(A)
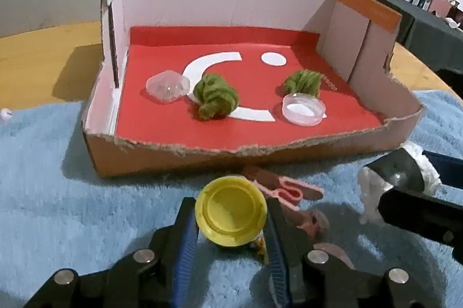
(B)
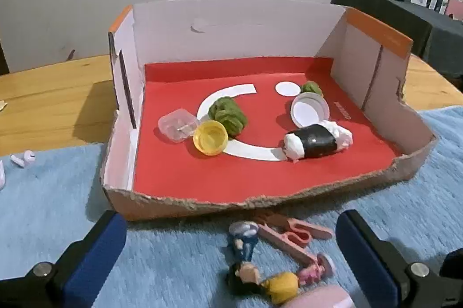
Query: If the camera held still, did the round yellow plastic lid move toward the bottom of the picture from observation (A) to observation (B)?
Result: No.
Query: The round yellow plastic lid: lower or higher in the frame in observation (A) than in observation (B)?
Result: Lower.
